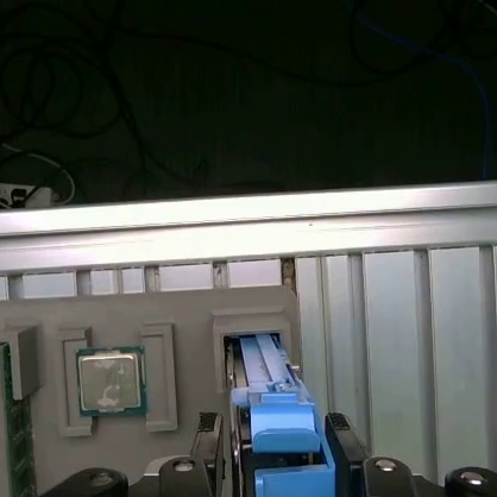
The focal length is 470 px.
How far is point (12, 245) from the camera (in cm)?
27.3
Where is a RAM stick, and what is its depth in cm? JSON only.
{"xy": [16, 435], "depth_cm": 25.1}
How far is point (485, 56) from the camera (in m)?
1.123
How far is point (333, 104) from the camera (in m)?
1.112
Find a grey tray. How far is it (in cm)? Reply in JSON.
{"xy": [187, 315], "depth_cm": 26.9}
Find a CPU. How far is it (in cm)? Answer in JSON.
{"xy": [111, 382], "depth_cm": 25.6}
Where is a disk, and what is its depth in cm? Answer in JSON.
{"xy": [284, 470], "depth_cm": 11.8}
